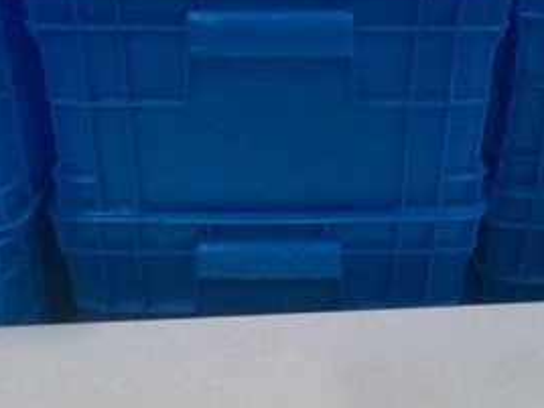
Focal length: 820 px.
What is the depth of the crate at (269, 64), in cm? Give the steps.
Real size ~ 28.6 cm
Endpoints: (45, 64), (490, 64)
Apparent size = 490 - 45 = 445 px
Depth = focal length * real size / apparent size = 820 * 28.6 / 445 = 52.7 cm
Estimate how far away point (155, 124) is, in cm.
54.0
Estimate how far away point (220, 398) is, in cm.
47.8
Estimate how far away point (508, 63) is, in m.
0.585
